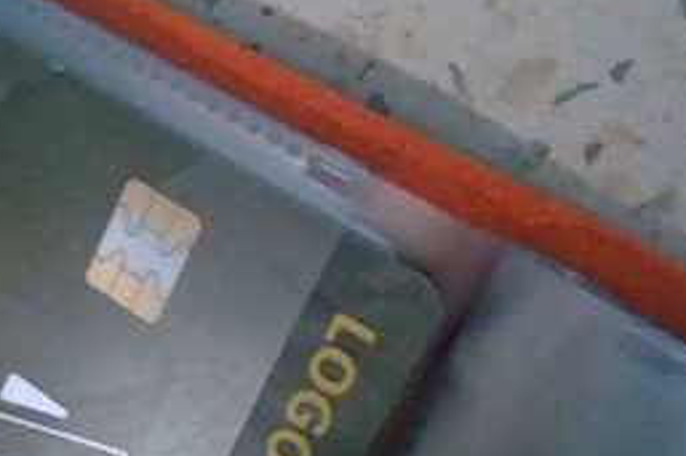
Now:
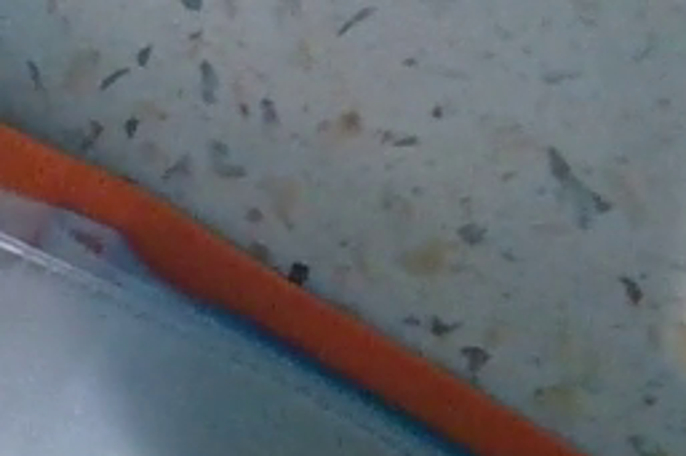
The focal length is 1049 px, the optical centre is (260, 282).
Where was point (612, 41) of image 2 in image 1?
out of view
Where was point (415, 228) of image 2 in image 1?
out of view
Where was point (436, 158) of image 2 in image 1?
out of view
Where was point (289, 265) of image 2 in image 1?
out of view
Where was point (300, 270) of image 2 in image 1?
out of view
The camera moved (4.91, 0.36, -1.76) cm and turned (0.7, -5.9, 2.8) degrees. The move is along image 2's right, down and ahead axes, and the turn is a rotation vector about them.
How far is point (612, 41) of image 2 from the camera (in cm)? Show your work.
Match in image 1: out of view, so can't triangulate
Depth by eye ~ 8.1 cm
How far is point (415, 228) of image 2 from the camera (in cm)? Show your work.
Match in image 1: out of view, so can't triangulate
Depth by eye ~ 9.0 cm
